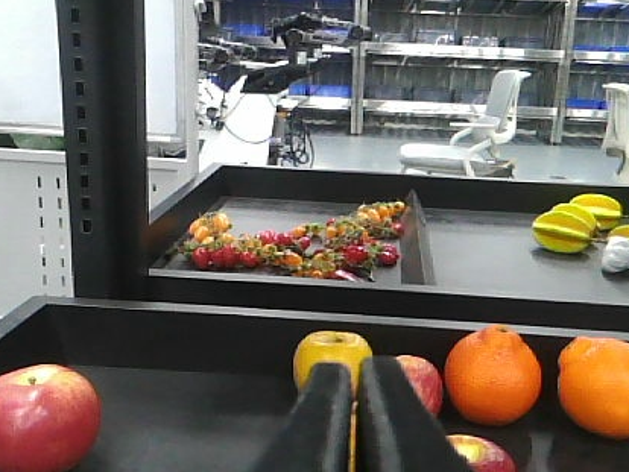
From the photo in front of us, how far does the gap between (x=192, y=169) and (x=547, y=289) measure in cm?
74.8

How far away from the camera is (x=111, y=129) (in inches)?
33.19

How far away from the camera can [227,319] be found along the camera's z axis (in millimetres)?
817

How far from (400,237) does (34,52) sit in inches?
34.79

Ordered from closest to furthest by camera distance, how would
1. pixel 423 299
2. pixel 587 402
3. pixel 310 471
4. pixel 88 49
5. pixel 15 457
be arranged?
1. pixel 310 471
2. pixel 15 457
3. pixel 587 402
4. pixel 88 49
5. pixel 423 299

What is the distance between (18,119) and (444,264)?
39.68 inches

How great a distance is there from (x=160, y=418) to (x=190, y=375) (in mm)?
92

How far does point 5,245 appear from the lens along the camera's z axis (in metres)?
1.797

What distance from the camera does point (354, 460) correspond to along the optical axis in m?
0.102

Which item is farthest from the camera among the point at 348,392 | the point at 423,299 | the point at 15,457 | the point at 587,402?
the point at 423,299

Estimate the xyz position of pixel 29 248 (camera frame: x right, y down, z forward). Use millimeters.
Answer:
(-654, 29, 1772)

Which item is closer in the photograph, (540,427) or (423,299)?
(540,427)

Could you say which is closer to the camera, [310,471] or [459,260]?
[310,471]

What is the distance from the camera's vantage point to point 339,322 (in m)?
0.809

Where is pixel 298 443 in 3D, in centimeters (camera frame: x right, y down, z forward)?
(-0.2, 2.5, 8.9)

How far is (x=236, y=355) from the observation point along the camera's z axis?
82.8cm

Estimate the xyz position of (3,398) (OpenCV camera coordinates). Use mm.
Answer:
(-237, 125, 594)

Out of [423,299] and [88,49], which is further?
[423,299]

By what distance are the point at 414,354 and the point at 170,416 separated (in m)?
0.258

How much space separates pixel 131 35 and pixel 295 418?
2.603ft

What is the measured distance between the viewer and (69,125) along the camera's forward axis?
845 mm

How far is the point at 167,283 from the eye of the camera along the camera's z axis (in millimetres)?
928

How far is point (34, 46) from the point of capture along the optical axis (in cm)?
161.6
